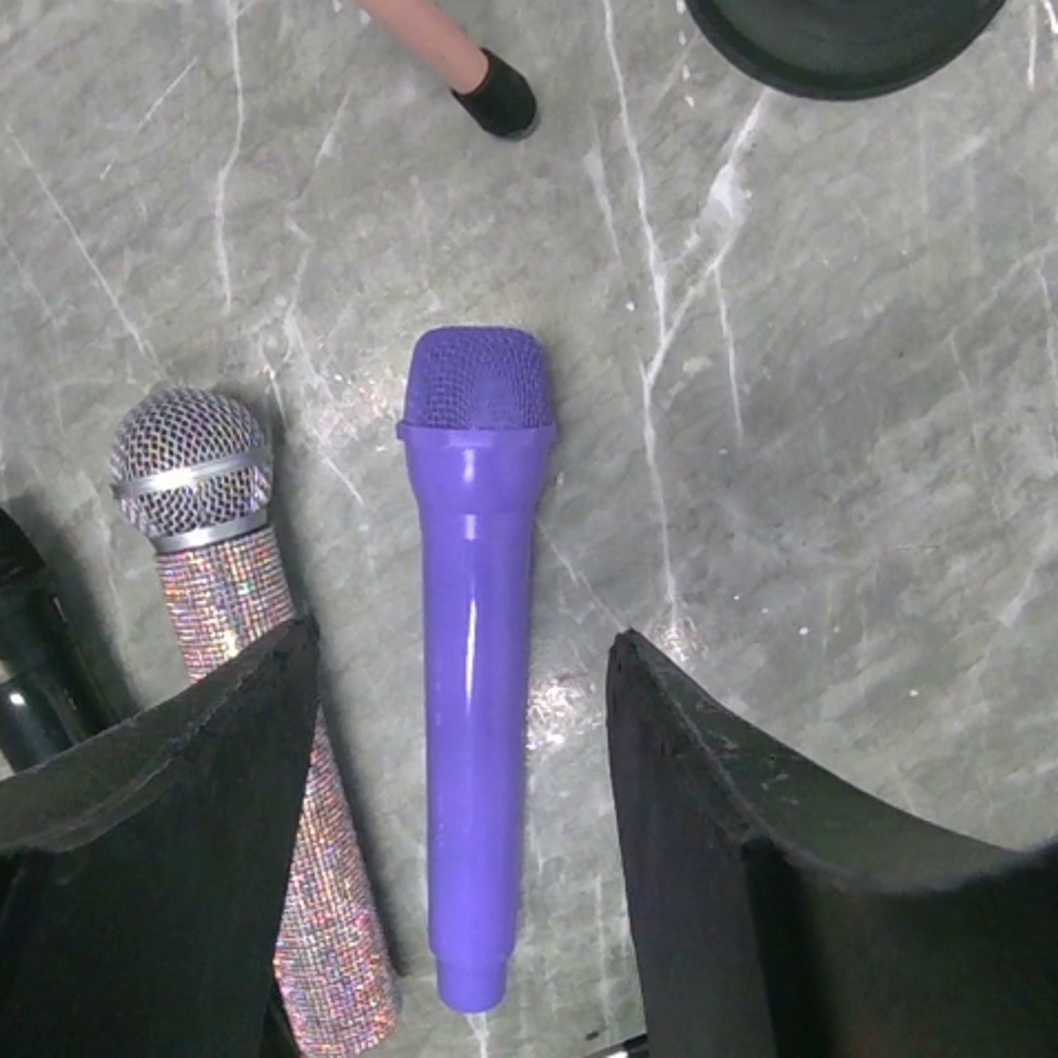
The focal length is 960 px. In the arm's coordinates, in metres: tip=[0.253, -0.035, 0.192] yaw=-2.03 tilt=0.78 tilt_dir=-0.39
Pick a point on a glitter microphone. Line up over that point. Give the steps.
Glitter microphone: at (194, 464)
Going straight down, the gripper lands at: (515, 535)
Offset right in the image ≈ -0.097 m
Offset up in the image ≈ 0.021 m
Image right, in the arm's axes = (cos(yaw), sin(yaw)) = (cos(-2.03), sin(-2.03)) = (-0.443, -0.896)
Image up, in the arm's axes = (-sin(yaw), cos(yaw)) = (0.896, -0.443)
Move = offset right * image right + offset up * image up = -0.097 * (-0.443, -0.896) + 0.021 * (0.896, -0.443) = (0.062, 0.078) m
New position = tip + move = (0.253, -0.035) + (0.062, 0.078) = (0.315, 0.043) m
Length of the move = sqrt(0.062^2 + 0.078^2) = 0.100 m
Lined up before moving (within 0.02 m)? 0.100 >= 0.02, so no
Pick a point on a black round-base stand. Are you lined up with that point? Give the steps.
Black round-base stand: at (832, 47)
Going straight down, the gripper lands at: (515, 535)
Offset right in the image ≈ 0.094 m
Offset up in the image ≈ 0.151 m
Image right, in the arm's axes = (cos(yaw), sin(yaw)) = (cos(-2.03), sin(-2.03)) = (-0.443, -0.896)
Image up, in the arm's axes = (-sin(yaw), cos(yaw)) = (0.896, -0.443)
Move = offset right * image right + offset up * image up = 0.094 * (-0.443, -0.896) + 0.151 * (0.896, -0.443) = (0.094, -0.151) m
New position = tip + move = (0.253, -0.035) + (0.094, -0.151) = (0.347, -0.186) m
Length of the move = sqrt(0.094^2 + (-0.151)^2) = 0.178 m
Lined up (within 0.02 m)? 0.178 >= 0.02, so no
